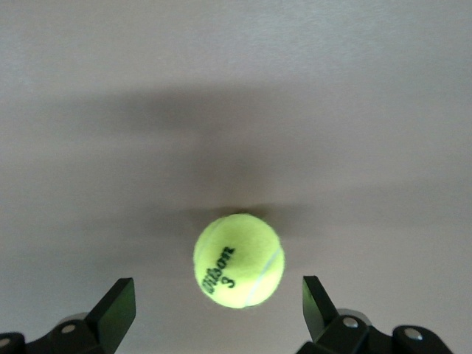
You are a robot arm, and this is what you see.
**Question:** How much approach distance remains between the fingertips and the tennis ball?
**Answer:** 0.025 m

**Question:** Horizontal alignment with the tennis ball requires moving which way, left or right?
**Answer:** right

